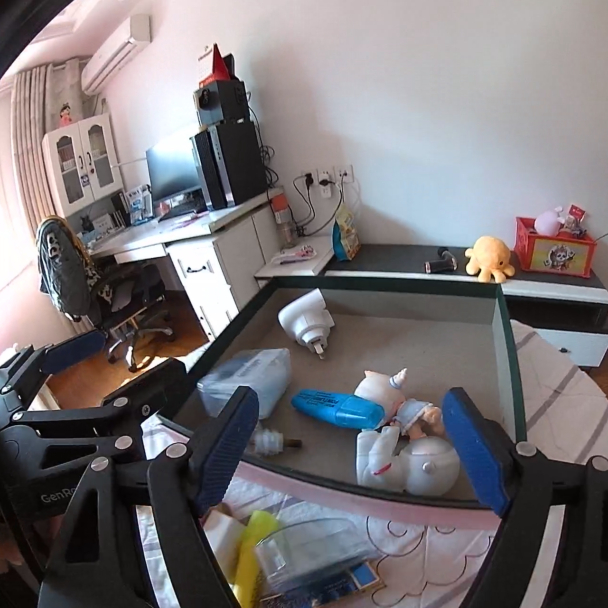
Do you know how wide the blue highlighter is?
2.4 centimeters.
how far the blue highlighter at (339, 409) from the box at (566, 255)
115.2 centimeters.
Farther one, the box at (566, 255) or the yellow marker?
The box.
